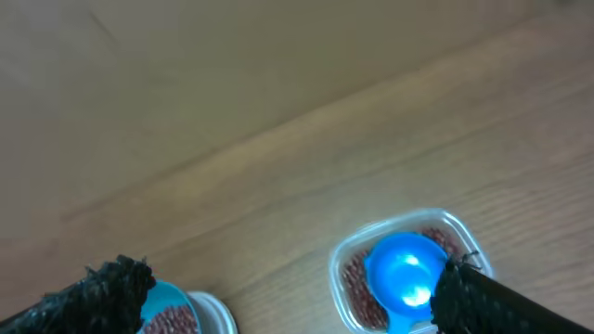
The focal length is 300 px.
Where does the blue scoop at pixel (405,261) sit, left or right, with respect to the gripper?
Right
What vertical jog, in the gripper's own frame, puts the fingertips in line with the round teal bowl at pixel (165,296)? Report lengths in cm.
24.8 centimeters down
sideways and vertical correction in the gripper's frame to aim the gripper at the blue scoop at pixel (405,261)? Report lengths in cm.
12.8 centimeters right; 17.7 centimeters down
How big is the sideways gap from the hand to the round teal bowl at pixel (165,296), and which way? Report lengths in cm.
17.1 centimeters left
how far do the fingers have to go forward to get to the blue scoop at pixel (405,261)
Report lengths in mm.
About 203 millimeters
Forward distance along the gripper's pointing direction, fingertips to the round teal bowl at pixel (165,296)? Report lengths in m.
About 0.213 meters
